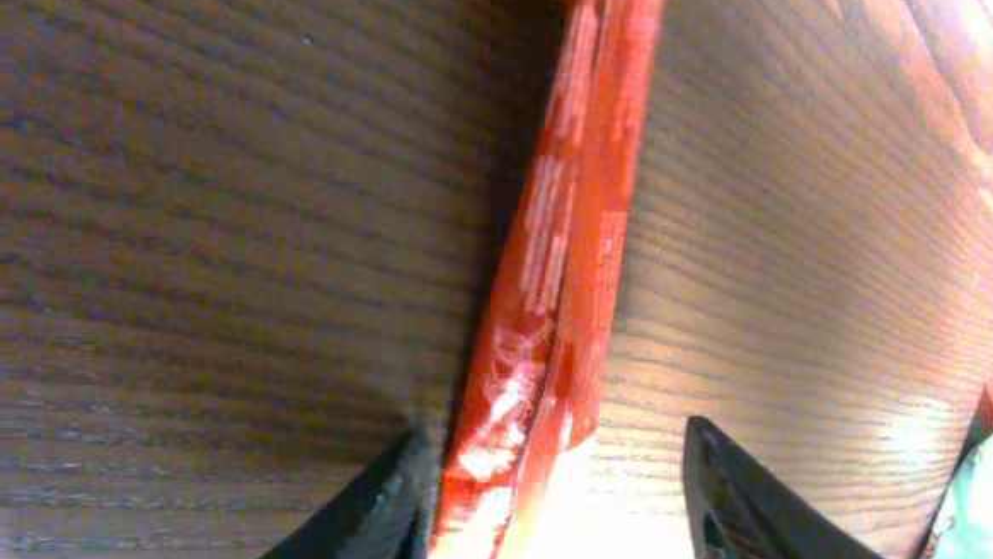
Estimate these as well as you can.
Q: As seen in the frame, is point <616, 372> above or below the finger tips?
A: above
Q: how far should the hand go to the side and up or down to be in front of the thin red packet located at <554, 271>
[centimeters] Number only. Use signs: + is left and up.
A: [-0.2, +3.3]
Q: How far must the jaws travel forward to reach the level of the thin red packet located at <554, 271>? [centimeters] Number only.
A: 1.0
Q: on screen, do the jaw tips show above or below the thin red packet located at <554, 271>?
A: below
